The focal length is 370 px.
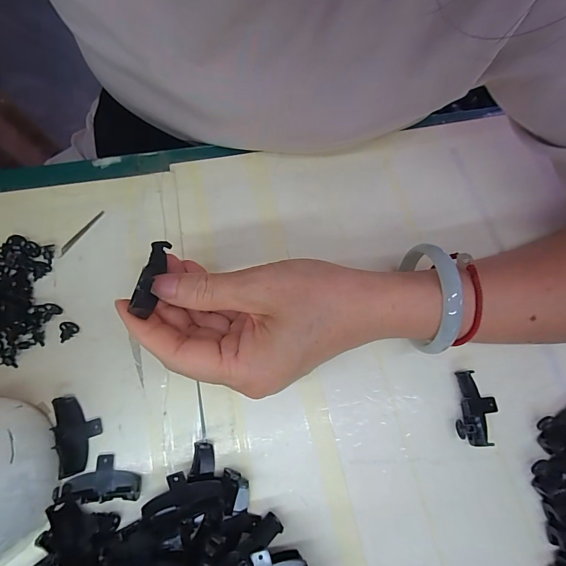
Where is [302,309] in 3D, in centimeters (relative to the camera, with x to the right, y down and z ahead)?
(0.9, 1.2, 16.9)

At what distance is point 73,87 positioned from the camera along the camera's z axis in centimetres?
127.1

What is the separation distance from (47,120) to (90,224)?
135.0 cm

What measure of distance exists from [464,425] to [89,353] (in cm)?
22.5

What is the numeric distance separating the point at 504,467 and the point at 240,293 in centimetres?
18.3

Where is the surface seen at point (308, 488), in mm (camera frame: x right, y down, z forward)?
(14, 114, 203)

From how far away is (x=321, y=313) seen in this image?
16.8 centimetres

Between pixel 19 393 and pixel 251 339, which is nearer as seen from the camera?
pixel 251 339

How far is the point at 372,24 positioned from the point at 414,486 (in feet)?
0.80

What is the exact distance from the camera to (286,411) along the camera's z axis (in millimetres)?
214

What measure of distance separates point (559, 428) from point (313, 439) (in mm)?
141

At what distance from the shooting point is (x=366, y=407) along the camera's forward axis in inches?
8.51

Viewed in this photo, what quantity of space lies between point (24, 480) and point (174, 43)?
10.06 inches

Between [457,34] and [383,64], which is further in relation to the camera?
[383,64]

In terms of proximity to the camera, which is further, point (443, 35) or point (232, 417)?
point (232, 417)

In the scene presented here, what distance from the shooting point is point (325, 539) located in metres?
0.20

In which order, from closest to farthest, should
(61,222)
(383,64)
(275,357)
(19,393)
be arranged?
(275,357) < (383,64) < (19,393) < (61,222)

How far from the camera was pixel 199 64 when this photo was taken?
0.22 metres

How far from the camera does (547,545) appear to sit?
0.20 m

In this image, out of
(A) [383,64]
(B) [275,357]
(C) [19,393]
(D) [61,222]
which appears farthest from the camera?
(D) [61,222]

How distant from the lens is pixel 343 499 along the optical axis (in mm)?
202

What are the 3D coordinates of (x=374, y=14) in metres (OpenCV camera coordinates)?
(0.043, -0.127, 0.173)

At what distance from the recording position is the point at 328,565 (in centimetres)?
19.0
